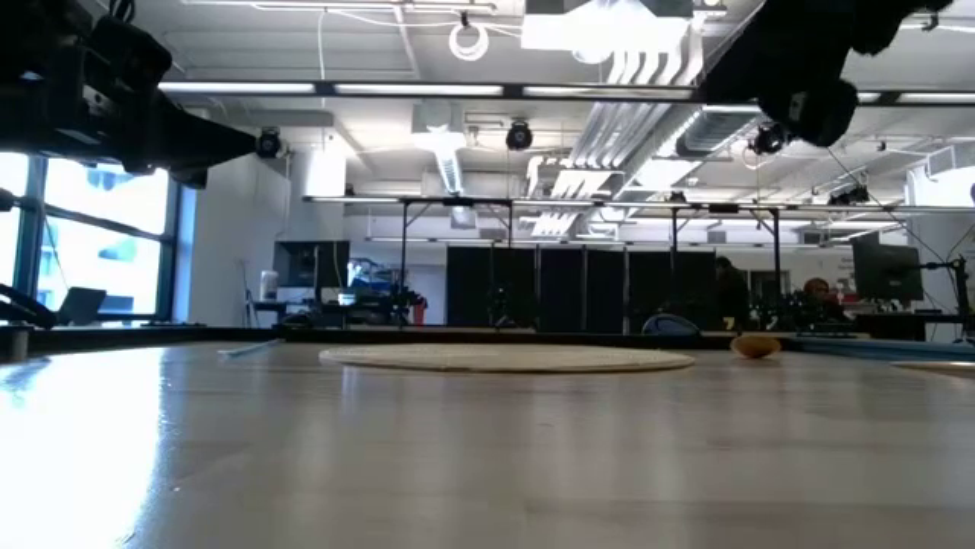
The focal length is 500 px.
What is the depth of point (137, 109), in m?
0.372
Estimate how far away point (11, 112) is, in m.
0.369
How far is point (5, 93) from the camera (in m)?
0.371
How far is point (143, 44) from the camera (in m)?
0.396
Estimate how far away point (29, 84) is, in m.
0.379
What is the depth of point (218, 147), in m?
0.401
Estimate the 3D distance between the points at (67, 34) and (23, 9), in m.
0.029
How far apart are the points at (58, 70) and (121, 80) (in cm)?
8.4
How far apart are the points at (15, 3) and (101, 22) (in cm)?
6.5
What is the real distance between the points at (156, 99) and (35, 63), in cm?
11.1
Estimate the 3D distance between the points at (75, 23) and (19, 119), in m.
0.102
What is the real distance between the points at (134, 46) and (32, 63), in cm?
8.3
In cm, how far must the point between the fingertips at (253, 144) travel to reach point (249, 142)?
0.5
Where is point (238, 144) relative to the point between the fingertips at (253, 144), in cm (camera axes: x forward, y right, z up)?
-0.8, -0.9, -0.2
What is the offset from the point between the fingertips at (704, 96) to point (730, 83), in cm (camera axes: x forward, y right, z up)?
-1.1, 1.0, 0.4
